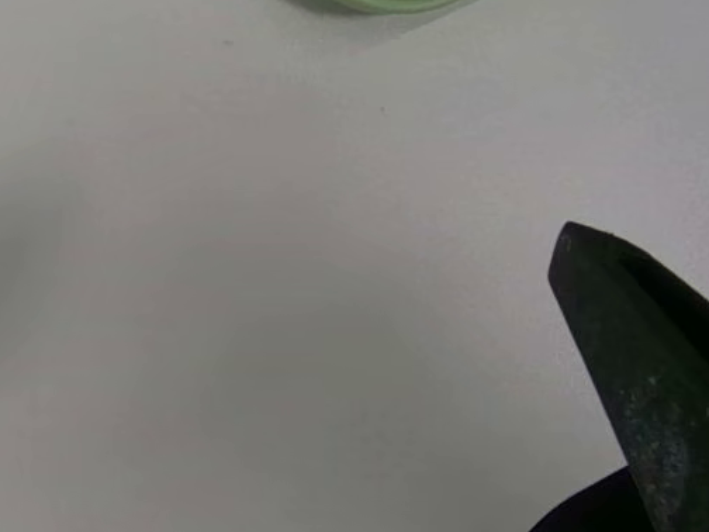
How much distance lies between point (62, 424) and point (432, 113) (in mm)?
126

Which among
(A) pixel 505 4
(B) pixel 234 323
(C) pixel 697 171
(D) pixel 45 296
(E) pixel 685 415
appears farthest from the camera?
(C) pixel 697 171

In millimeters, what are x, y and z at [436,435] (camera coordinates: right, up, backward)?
(21, -46, -258)

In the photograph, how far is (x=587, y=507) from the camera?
1.350 ft

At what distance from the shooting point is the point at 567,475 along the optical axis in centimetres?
27.6

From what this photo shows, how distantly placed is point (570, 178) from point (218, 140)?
0.329 ft

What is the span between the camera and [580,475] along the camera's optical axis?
27.8cm

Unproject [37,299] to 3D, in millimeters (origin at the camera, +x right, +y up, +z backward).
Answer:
(-77, -8, -212)

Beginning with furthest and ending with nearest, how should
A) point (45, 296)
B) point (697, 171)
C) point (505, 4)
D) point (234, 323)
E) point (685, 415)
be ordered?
point (697, 171) → point (505, 4) → point (234, 323) → point (45, 296) → point (685, 415)

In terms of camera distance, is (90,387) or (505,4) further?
(505,4)

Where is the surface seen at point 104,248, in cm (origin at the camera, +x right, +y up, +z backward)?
(-6.1, 0.4, -21.7)

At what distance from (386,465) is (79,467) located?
0.083m

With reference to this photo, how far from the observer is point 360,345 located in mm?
247

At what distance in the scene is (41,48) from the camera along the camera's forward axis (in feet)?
0.680

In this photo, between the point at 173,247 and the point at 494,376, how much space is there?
9.8cm

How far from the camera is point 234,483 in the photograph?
0.775 ft

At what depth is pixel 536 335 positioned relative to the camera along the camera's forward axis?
10.56 inches

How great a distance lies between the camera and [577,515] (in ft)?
1.345

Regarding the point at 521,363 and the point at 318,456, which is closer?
the point at 318,456

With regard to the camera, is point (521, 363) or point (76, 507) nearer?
point (76, 507)

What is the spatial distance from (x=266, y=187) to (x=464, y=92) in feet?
0.197

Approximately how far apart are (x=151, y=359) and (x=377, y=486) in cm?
7.3

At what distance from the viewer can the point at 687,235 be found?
0.285 metres
